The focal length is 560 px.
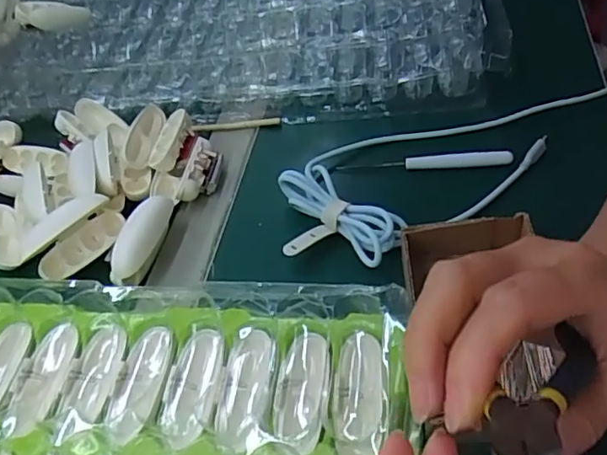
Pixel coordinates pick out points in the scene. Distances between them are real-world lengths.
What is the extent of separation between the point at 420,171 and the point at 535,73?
80.5 centimetres

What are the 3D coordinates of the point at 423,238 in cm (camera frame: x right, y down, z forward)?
(7.8, 0.6, 35.7)

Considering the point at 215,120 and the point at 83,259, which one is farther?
the point at 215,120

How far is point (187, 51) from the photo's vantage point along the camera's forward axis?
0.54 m

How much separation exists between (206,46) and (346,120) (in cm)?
16.4

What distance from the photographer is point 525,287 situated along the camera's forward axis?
0.604 feet

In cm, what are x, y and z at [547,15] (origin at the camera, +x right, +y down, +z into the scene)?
(48.0, -41.7, 103.3)

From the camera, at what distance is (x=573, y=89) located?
1.15 meters

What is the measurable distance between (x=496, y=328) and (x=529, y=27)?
1025 mm

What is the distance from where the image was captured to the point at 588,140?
50.5 cm

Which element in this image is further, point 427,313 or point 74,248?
point 74,248

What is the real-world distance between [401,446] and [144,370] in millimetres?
186

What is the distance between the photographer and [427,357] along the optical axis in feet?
0.61

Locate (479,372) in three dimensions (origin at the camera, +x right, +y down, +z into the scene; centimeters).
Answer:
(5.4, 4.4, 17.4)

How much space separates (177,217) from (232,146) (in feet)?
0.29

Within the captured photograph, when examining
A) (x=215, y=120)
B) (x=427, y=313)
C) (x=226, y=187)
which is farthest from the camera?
(x=215, y=120)

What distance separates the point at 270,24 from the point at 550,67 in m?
0.79

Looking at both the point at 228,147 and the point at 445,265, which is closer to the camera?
the point at 445,265

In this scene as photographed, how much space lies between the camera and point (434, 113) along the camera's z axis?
1.507 feet

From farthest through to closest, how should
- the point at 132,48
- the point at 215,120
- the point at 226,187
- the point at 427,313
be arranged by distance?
the point at 132,48
the point at 215,120
the point at 226,187
the point at 427,313

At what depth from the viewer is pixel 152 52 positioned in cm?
55.2

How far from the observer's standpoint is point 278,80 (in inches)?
18.70

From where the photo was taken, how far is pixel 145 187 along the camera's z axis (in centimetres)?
44.1
